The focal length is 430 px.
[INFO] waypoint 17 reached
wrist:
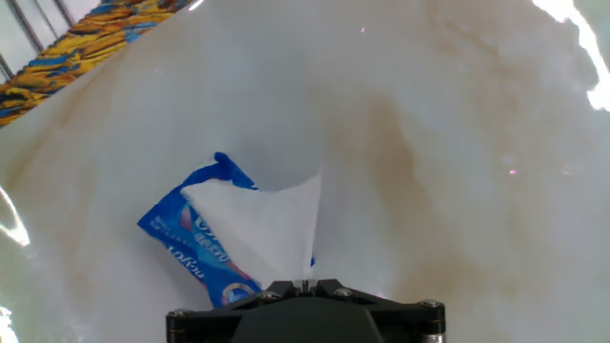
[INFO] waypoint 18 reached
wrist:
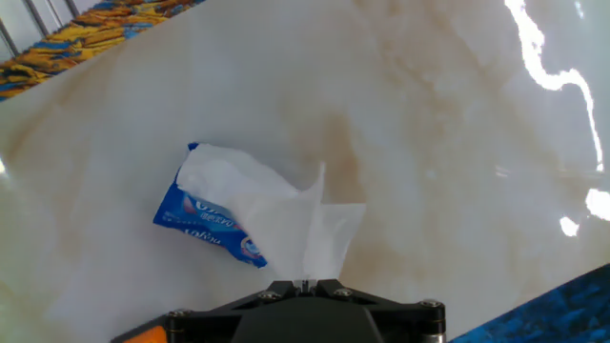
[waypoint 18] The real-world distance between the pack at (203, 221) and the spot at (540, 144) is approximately 41 centimeters.
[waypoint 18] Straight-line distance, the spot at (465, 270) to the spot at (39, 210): 51 centimeters.
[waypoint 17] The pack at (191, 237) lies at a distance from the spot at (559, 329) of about 37 centimeters.
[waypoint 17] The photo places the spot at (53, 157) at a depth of 42 centimeters.
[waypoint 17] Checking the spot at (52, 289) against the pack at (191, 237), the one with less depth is the pack at (191, 237).
